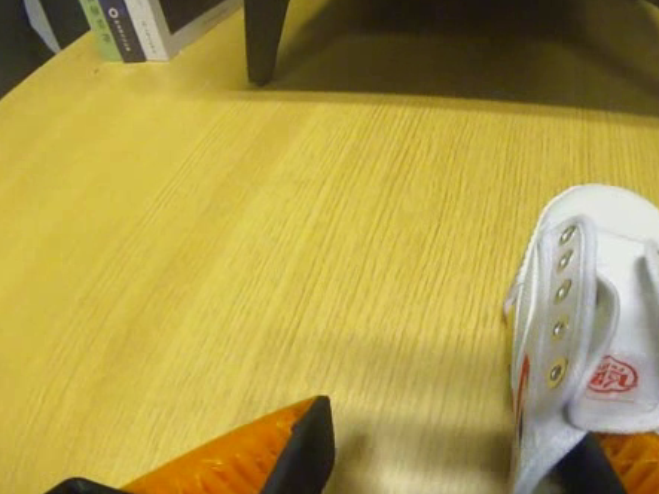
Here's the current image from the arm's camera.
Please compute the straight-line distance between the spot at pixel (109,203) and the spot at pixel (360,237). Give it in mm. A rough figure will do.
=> 185
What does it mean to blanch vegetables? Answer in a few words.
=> Boil briefly, then chill in ice water.
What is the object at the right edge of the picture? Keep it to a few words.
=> A white shoe without laces.
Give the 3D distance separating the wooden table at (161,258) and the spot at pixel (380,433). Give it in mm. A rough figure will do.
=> 163
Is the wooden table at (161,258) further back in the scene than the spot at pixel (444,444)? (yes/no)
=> yes
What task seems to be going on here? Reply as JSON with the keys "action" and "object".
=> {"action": "grasping or handling", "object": "white shoe"}
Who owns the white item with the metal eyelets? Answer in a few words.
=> Can't tell from the photo.
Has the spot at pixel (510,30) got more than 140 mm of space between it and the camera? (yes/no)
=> yes
